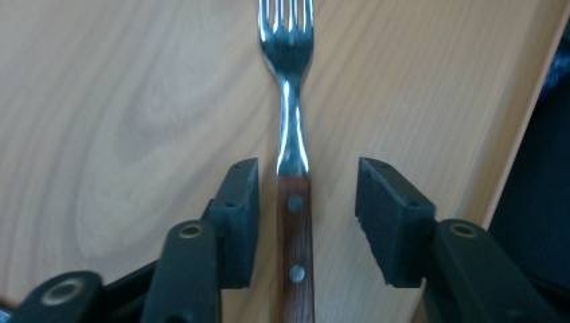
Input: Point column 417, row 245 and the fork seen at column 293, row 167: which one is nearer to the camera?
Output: Point column 417, row 245.
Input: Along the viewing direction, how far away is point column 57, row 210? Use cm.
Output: Around 11.2 centimetres.
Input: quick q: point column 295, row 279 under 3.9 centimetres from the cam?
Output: No.
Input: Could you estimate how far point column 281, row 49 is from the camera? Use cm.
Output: Around 12.5 centimetres.
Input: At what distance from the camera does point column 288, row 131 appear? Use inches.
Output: Around 4.8 inches.
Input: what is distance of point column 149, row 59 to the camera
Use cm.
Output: Around 12.1 centimetres.
